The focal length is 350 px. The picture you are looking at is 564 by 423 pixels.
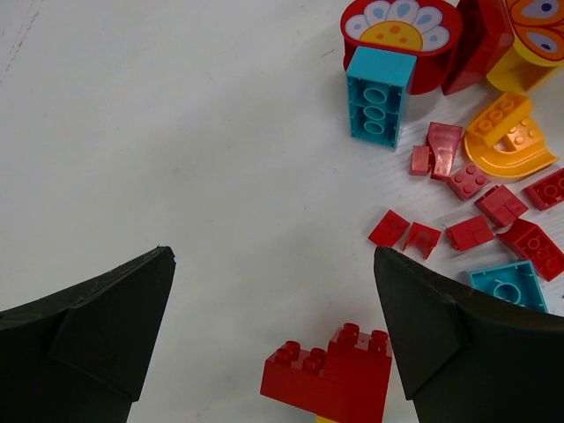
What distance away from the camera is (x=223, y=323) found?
26.2 cm

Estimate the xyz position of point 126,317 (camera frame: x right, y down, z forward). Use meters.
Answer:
(-0.050, 0.032, 0.109)

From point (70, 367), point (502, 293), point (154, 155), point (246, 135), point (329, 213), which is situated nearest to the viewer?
point (70, 367)

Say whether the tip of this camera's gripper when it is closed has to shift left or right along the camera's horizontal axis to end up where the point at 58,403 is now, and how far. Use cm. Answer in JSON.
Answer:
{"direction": "left", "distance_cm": 4.6}

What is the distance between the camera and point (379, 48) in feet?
0.58

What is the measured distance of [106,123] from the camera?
31.4 cm

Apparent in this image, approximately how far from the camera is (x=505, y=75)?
200 mm

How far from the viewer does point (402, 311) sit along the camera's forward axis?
11.6 cm

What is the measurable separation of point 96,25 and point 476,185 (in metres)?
0.36

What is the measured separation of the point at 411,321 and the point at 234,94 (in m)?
0.22

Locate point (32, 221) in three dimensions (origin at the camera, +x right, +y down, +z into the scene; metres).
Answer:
(-0.249, 0.005, 0.337)

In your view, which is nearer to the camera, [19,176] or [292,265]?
[292,265]

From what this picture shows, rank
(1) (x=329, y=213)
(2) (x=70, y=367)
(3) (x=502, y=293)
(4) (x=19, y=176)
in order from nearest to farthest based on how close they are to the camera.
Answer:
1. (2) (x=70, y=367)
2. (3) (x=502, y=293)
3. (1) (x=329, y=213)
4. (4) (x=19, y=176)

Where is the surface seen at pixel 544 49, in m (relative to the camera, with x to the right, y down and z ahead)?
(0.130, -0.084, 0.172)

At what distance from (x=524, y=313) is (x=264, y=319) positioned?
0.20m

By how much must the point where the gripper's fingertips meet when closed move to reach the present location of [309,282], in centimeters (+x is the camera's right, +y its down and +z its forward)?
(2.3, 3.0, 9.3)

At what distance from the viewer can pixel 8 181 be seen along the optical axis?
13.87 inches

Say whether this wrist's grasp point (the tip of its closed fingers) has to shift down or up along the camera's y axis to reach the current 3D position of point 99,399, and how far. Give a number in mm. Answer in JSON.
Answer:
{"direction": "down", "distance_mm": 34}

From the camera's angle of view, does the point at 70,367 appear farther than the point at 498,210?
No

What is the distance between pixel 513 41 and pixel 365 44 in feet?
0.24

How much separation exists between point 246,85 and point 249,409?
245 millimetres

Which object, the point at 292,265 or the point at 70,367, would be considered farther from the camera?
the point at 292,265

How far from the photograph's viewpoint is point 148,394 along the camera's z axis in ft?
0.92

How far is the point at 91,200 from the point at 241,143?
157 millimetres

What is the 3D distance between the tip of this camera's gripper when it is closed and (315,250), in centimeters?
9.7

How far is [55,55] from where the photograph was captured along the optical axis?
341 millimetres

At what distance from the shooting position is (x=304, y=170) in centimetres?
24.9
